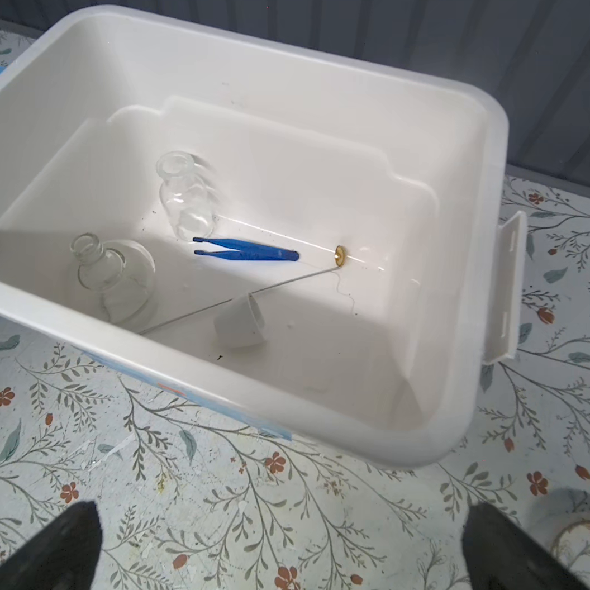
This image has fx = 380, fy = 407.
TCP to the small white cup at pixel column 242, row 326 along tool axis	22.1 cm
L/R offset from the fingertips to the small white cup at pixel column 242, row 326	Left: 3.2 cm
